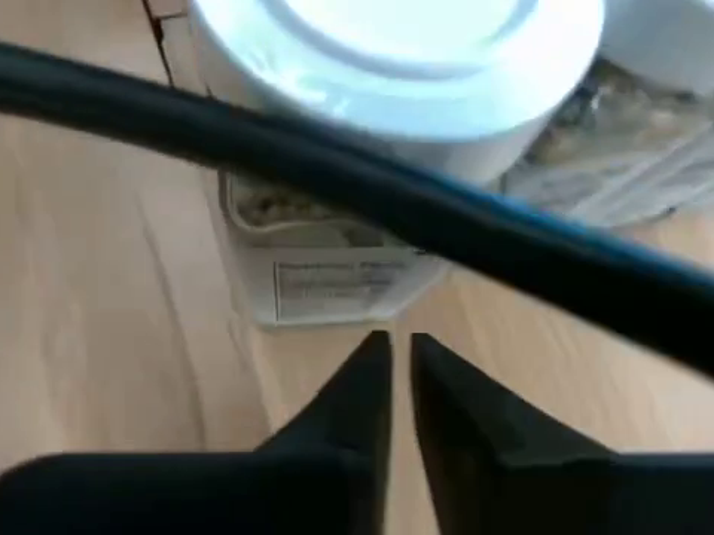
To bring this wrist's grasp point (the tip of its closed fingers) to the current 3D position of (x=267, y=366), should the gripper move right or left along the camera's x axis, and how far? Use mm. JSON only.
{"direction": "left", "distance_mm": 45}

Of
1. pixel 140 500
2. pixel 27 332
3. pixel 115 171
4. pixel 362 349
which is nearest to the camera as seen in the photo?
pixel 140 500

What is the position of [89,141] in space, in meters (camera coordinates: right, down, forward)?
(-0.110, -0.052, 0.197)

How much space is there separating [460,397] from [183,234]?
0.15m

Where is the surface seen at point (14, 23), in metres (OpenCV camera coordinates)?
(-0.149, -0.106, 0.207)

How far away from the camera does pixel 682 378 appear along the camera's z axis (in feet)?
0.51

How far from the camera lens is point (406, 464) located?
13.9 centimetres

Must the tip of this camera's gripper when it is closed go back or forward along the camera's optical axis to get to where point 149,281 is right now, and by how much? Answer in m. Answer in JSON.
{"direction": "forward", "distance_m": 0.075}

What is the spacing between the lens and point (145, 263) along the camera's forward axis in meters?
0.19

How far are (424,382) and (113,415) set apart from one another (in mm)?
133

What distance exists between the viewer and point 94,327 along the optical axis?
17.7cm

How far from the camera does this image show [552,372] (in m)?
0.15

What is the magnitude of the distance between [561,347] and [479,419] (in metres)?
0.10

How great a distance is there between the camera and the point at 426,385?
8.5 centimetres

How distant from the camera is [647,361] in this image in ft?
0.51

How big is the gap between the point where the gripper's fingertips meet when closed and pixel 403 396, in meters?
0.04

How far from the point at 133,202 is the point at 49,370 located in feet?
0.23

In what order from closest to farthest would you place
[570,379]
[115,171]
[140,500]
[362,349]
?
1. [140,500]
2. [362,349]
3. [570,379]
4. [115,171]

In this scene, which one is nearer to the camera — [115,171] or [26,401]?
[26,401]

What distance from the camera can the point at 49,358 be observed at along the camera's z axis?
0.562 feet

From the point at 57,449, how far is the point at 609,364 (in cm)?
18.7

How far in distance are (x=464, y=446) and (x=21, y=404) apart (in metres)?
0.17

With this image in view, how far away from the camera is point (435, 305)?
0.15m

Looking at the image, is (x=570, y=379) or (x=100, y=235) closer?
(x=570, y=379)

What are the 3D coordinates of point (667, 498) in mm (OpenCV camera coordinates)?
(23, 17, 35)

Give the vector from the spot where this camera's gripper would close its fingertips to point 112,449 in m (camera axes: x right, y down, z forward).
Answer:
(-0.096, 0.045, 0.057)
